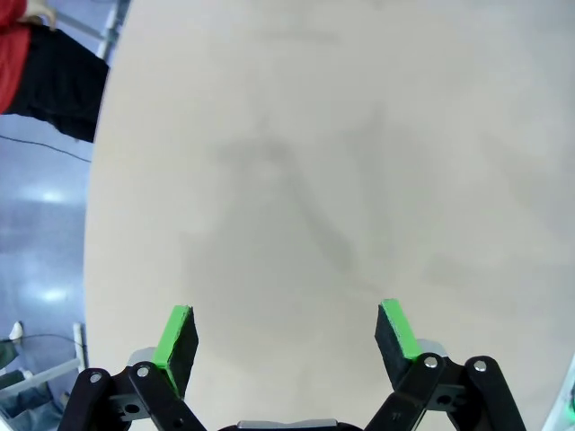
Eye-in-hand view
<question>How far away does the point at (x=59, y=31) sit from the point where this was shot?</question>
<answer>It's roughly 667 millimetres from the lens.</answer>
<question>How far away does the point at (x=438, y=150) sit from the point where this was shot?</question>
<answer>It's roughly 258 millimetres from the lens.</answer>
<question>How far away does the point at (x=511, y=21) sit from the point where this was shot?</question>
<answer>It's roughly 225 millimetres from the lens.</answer>
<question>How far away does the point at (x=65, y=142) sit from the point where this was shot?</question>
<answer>It's roughly 1639 millimetres from the lens.</answer>
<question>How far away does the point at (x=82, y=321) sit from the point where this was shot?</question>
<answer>It's roughly 1629 millimetres from the lens.</answer>
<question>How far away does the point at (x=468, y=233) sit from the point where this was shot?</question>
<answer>It's roughly 252 millimetres from the lens.</answer>
